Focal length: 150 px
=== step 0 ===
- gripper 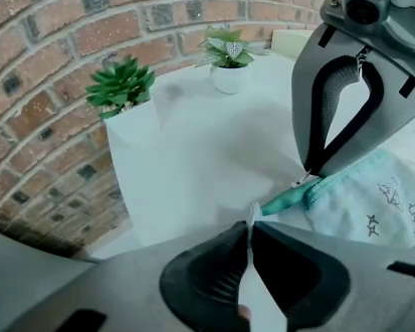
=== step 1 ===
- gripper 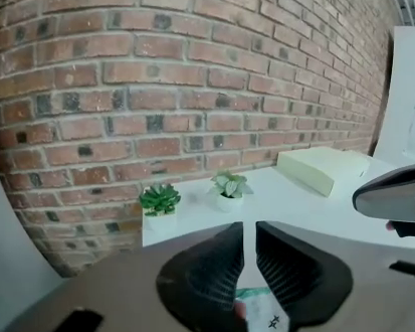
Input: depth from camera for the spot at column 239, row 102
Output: Roughly 40.2 cm from the viewpoint.
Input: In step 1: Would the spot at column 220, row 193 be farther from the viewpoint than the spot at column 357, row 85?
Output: Nope
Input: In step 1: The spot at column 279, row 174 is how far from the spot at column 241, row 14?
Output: Around 51.2 cm.
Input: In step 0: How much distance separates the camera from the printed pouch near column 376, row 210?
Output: Maybe 6.7 cm.
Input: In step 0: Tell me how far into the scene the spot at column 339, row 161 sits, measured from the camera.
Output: Close to 8.2 cm.
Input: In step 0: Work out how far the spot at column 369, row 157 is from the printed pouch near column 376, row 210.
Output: Estimated: 6.1 cm.
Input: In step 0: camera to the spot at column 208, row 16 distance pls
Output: About 23.1 cm from the camera.
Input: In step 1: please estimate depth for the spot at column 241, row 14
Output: 28.5 cm from the camera.
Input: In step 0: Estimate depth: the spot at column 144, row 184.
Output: The depth is 14.6 cm.
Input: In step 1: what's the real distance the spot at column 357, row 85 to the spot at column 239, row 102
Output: Around 82.2 cm.
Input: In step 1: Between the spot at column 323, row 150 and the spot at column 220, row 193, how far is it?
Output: I'd say 52.8 cm.
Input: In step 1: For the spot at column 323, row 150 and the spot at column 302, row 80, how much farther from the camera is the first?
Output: by 11.0 cm
